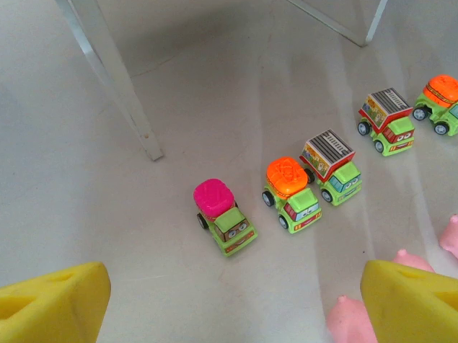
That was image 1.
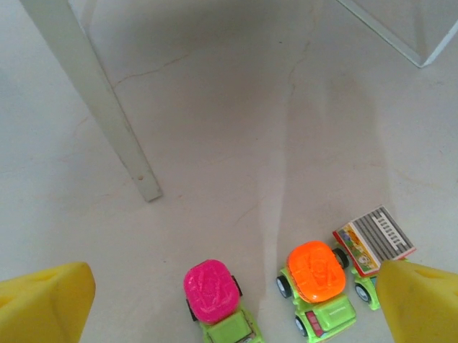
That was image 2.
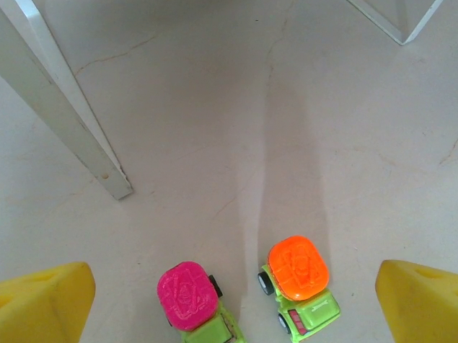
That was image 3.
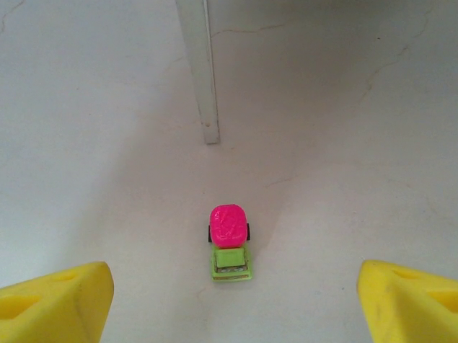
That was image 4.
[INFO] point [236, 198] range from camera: 23.1 centimetres
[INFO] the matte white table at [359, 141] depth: 24.7 centimetres
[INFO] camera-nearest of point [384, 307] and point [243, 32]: point [384, 307]
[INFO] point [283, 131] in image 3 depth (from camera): 21.5 centimetres
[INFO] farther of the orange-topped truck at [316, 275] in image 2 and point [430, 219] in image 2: point [430, 219] in image 2
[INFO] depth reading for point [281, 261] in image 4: 21.5 centimetres
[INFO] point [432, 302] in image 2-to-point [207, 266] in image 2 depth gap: 8.1 centimetres
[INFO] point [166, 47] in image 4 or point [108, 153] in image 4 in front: point [108, 153] in image 4
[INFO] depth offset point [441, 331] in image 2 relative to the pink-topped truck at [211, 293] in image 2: -7.5 centimetres
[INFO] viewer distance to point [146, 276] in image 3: 16.6 centimetres
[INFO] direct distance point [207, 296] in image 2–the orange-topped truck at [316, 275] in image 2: 5.6 centimetres
